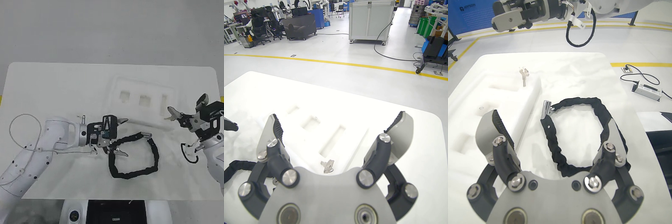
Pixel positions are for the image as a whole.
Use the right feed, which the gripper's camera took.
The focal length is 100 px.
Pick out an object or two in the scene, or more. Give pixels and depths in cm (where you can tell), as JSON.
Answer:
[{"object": "cylinder", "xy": [546, 108], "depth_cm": 26.1}, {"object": "small silver key", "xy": [523, 76], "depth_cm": 28.6}, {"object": "chain", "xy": [578, 102]}]

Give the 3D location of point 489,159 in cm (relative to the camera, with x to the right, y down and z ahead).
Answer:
(-5.7, 3.9, 7.7)

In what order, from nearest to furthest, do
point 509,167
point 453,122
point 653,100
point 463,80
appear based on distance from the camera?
point 509,167
point 453,122
point 463,80
point 653,100

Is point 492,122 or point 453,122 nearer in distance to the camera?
point 492,122

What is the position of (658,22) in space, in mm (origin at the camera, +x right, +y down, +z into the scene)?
(2411, -2186, 2266)

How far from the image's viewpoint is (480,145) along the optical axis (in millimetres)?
79

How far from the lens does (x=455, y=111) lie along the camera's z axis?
0.240 meters

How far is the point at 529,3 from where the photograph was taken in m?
0.162

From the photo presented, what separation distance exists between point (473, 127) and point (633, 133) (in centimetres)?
38.6

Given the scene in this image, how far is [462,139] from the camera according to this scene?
206 millimetres

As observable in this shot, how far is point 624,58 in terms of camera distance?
5.000ft

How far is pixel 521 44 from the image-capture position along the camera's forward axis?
1.889 m

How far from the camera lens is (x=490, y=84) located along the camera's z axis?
30.1cm

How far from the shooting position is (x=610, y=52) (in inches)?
63.75

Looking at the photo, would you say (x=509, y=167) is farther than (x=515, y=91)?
No

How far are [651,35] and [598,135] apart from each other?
307.1cm

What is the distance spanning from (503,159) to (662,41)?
314.7cm

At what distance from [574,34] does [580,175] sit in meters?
2.599
